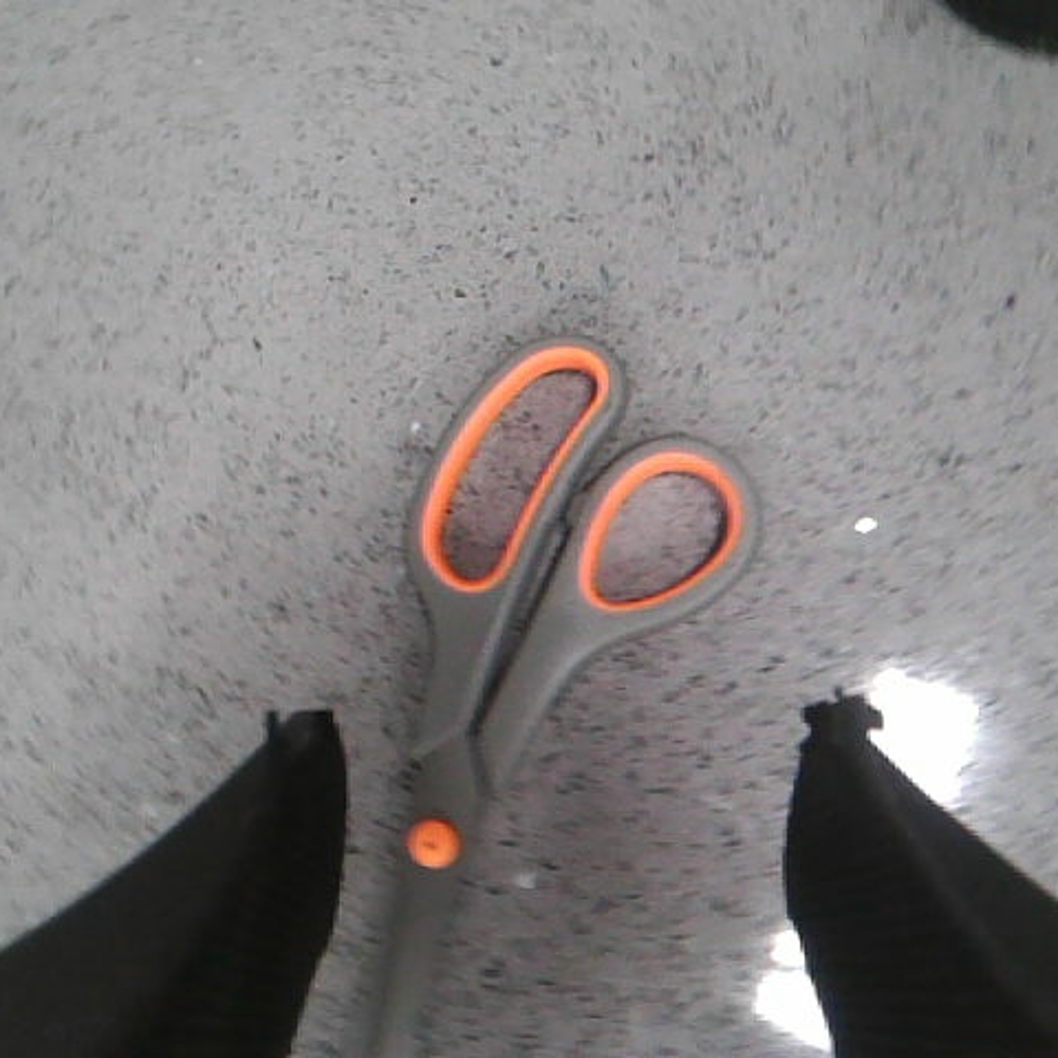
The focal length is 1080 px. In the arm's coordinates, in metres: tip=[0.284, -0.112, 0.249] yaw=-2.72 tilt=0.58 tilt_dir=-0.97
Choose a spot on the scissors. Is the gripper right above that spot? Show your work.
Scissors: at (497, 677)
Where the gripper would land: (625, 754)
Offset right in the picture ~ -0.030 m
Offset up in the picture ~ 0.017 m
Picture right, in the arm's axes = (cos(yaw), sin(yaw)) = (cos(-2.72), sin(-2.72)) = (-0.912, -0.409)
Picture up, in the arm's axes = (-sin(yaw), cos(yaw)) = (0.409, -0.912)
Move = offset right * picture right + offset up * picture up = -0.030 * (-0.912, -0.409) + 0.017 * (0.409, -0.912) = (0.034, -0.003) m
Goal = tip + move = (0.284, -0.112) + (0.034, -0.003) = (0.318, -0.115) m
Length of the move = sqrt(0.034**2 + (-0.003)**2) = 0.034 m
Lined up (within 0.02 m)? 0.034 >= 0.02, so no
